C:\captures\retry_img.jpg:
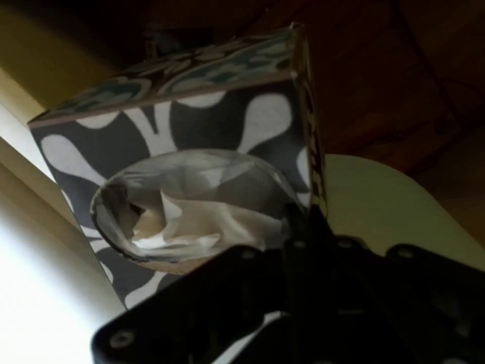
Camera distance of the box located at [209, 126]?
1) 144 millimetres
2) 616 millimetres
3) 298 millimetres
1

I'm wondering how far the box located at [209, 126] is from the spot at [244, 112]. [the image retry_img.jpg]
15 millimetres

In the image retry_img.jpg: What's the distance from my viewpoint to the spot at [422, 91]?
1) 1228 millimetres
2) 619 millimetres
2

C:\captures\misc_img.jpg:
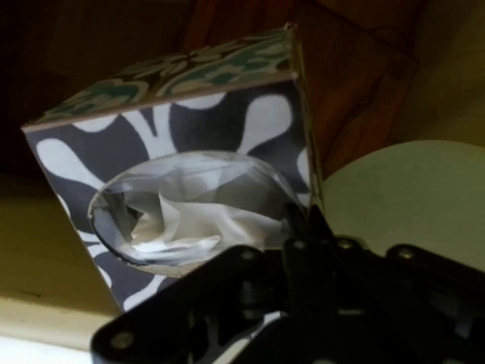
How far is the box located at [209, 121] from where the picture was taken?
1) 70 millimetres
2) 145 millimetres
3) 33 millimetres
2

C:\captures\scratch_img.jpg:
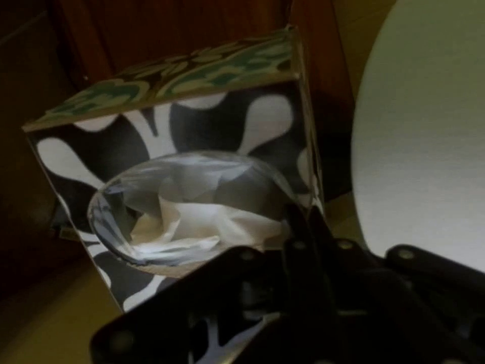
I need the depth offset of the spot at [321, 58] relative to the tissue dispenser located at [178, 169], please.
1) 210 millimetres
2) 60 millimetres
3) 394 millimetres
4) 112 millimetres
3

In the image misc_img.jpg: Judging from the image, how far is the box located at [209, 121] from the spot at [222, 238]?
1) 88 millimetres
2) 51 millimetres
2

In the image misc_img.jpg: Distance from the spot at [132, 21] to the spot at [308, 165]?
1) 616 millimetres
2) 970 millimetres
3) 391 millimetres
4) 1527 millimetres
2

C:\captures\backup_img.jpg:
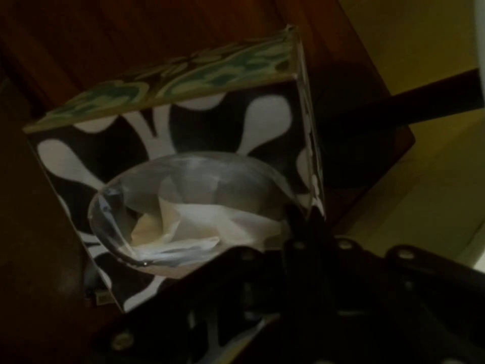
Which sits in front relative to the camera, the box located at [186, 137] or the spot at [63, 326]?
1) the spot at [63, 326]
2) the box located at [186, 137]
2

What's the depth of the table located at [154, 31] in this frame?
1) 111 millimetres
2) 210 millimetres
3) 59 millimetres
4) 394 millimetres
4

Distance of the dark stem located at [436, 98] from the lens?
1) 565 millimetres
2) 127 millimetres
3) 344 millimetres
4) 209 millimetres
3

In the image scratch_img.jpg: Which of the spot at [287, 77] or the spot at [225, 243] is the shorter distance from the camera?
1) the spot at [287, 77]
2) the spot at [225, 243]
1

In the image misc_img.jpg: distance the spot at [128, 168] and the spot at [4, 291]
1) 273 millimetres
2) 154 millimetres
1

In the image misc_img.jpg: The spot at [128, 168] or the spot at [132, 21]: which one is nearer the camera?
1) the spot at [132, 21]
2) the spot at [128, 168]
2

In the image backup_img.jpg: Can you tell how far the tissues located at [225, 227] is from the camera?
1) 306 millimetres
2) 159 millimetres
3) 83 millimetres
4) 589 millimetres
2

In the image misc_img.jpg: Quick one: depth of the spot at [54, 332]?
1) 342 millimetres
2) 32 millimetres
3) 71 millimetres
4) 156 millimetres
1

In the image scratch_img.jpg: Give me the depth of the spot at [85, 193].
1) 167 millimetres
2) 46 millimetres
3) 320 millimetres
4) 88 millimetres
1

